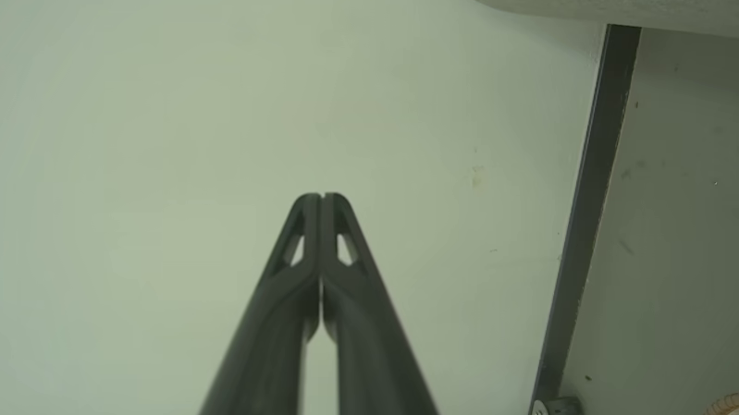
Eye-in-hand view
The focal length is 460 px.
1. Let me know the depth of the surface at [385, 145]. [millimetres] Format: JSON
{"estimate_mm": 610}
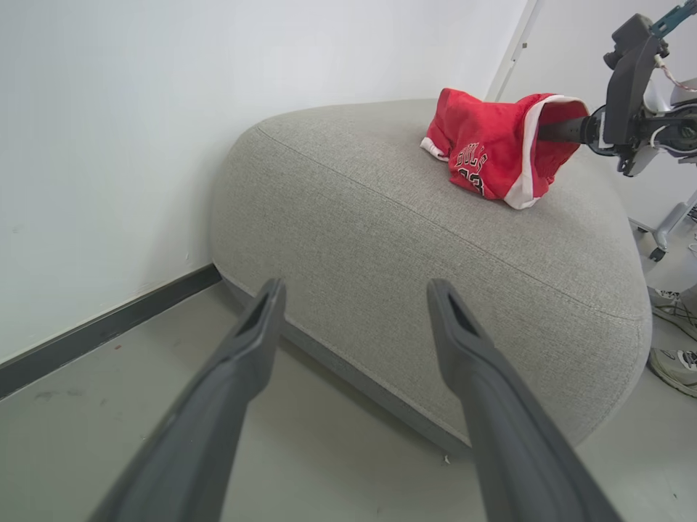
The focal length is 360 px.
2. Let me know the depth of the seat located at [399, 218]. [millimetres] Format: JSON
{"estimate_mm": 377}
